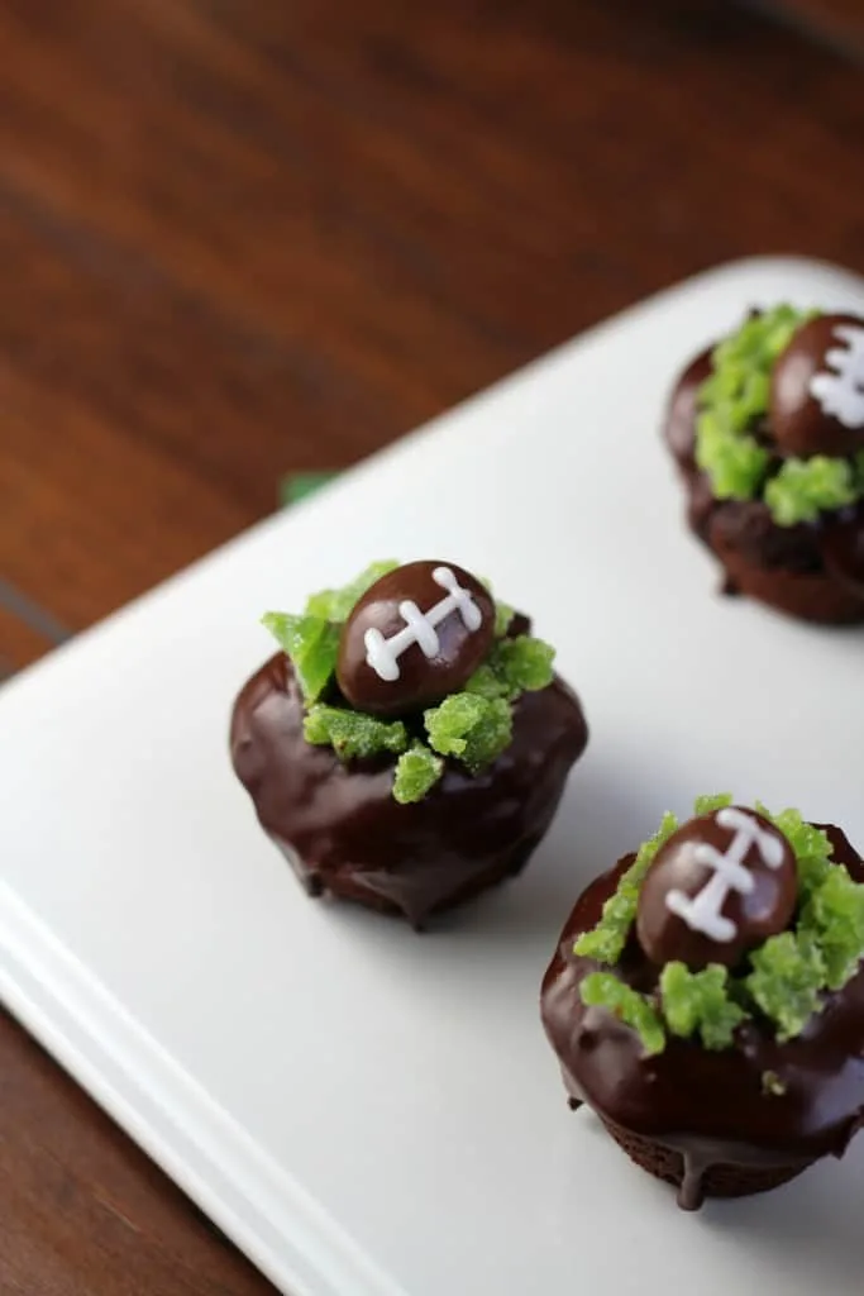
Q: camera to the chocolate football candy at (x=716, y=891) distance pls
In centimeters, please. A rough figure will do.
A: 32
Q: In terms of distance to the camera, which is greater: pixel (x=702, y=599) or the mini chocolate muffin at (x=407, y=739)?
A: pixel (x=702, y=599)
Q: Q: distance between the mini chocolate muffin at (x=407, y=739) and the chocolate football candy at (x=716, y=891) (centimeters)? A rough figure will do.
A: 5
